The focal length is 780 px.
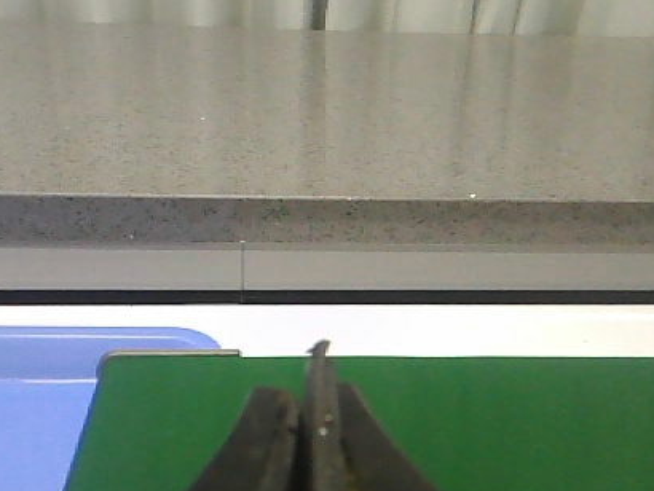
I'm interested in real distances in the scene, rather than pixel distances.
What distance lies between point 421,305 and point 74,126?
353 millimetres

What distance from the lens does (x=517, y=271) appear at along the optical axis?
633 millimetres

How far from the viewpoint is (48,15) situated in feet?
3.736

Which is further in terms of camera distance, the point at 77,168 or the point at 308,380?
the point at 77,168

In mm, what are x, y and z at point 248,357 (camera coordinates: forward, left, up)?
(439, 45, -64)

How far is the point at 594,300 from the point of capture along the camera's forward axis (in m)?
0.652

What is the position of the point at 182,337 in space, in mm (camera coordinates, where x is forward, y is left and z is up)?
(525, 98, -62)

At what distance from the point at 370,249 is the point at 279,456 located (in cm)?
52.2

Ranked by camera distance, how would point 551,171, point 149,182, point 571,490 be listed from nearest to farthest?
point 571,490, point 149,182, point 551,171

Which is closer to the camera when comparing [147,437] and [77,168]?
[147,437]

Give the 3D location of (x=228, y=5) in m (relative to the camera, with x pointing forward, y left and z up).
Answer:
(1.119, 0.140, 0.342)

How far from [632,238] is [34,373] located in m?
0.451

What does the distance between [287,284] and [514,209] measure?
0.185 m

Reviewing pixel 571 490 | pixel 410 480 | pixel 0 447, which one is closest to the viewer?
pixel 410 480

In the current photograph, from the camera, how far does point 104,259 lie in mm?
606

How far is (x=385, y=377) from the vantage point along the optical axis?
16.96 inches

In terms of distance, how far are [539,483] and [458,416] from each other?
5.5 centimetres

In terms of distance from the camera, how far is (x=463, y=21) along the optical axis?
113.8 centimetres

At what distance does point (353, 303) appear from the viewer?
2.090 feet

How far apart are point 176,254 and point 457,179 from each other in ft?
0.755

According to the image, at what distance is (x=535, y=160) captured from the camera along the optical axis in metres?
0.671

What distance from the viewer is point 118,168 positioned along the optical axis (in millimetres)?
623

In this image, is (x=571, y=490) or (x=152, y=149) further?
(x=152, y=149)
